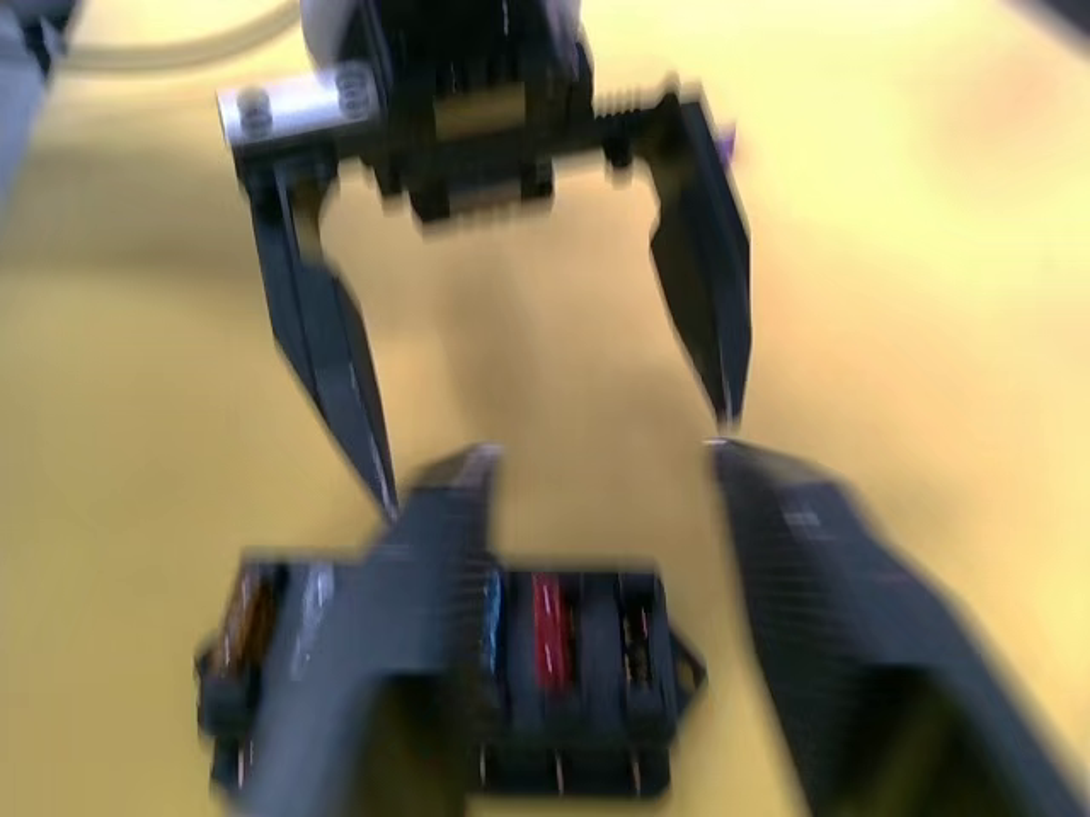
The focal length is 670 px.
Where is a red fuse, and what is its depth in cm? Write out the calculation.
Position in the image: (550, 608)
Edges: (550, 575), (555, 692)
Size in the image = sqrt((555 - 550)^2 + (692 - 575)^2) = 117 px
True size: about 2.3 cm
Depth = focal length * true size / size in the image = 670 * 2.3 / 117 = 13.2 cm
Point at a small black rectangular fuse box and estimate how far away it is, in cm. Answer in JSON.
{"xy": [588, 676], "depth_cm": 13.2}
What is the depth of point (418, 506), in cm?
7.9
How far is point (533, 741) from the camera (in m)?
0.129
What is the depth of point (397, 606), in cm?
6.4
